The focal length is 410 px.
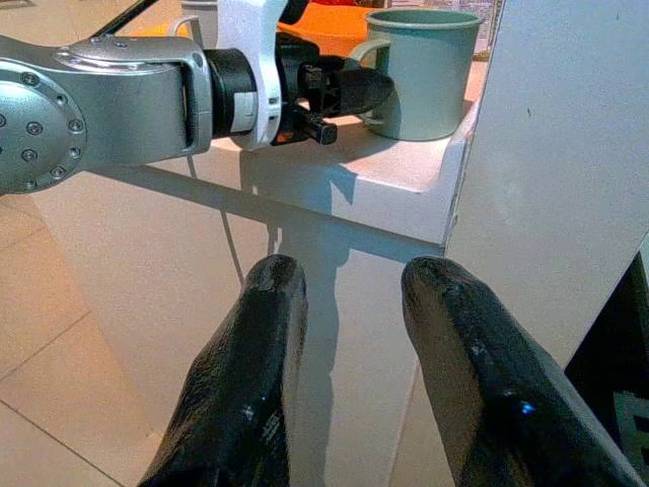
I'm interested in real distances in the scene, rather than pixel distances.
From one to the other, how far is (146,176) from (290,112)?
237 mm

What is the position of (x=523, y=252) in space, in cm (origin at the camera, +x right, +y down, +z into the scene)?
(12.0, 0.9, 24.9)

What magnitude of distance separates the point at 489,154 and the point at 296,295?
18.3cm

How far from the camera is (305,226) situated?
338mm

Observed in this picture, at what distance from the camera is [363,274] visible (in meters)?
0.337

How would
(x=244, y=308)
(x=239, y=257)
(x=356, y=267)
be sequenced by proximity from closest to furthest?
(x=244, y=308) < (x=356, y=267) < (x=239, y=257)

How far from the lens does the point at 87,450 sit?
2.931 feet

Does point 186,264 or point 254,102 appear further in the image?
point 186,264

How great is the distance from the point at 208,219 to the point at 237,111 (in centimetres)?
20.2

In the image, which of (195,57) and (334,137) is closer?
(195,57)

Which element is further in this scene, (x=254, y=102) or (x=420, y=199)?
(x=420, y=199)

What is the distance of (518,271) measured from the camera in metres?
0.258

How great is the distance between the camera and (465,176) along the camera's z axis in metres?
0.243

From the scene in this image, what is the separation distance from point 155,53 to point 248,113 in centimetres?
5.1

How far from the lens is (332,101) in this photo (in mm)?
245

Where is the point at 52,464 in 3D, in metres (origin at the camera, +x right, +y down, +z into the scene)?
(-0.583, 0.484, 0.879)

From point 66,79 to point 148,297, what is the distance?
437 mm

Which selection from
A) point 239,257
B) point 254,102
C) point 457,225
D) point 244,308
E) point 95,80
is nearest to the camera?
point 244,308

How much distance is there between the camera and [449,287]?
0.079 m

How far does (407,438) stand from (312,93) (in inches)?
14.56

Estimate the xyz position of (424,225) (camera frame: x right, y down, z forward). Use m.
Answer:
(0.065, -0.008, 0.272)

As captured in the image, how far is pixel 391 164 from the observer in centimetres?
28.9

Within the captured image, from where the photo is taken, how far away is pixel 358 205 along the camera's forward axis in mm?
288
